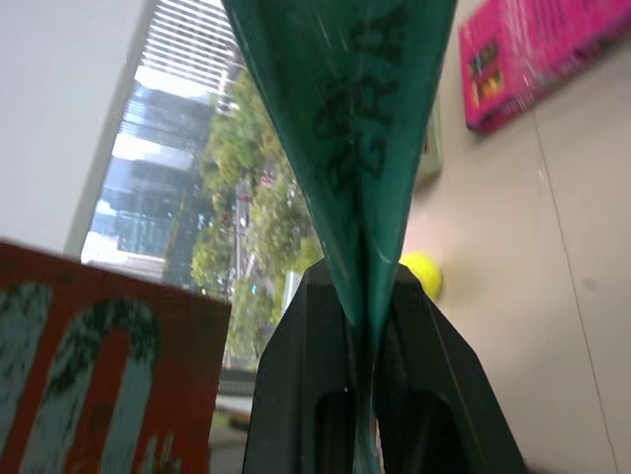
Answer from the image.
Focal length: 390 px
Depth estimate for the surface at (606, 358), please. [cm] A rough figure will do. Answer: approximately 28cm
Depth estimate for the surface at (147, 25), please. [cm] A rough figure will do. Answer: approximately 104cm
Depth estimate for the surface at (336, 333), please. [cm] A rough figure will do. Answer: approximately 6cm
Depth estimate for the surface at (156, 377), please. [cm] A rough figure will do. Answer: approximately 15cm
